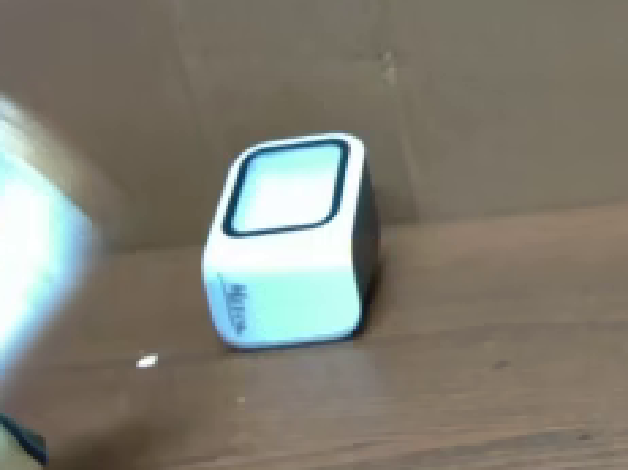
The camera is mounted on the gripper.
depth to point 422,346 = 49.9 centimetres
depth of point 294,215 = 53.7 centimetres
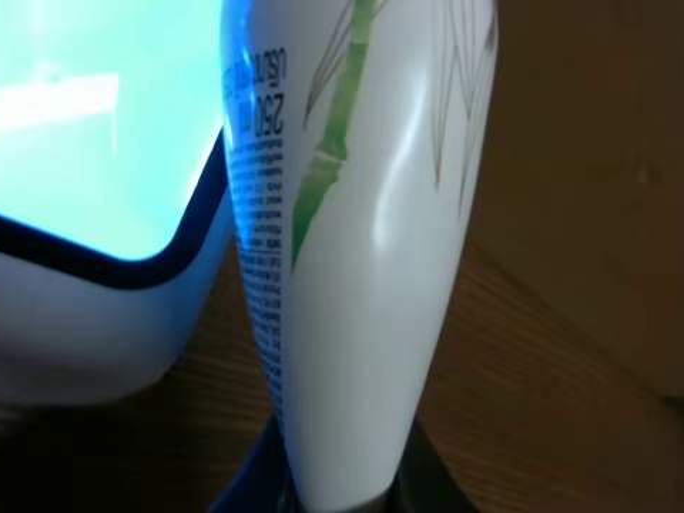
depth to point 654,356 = 42.6 centimetres
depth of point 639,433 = 45.0 centimetres
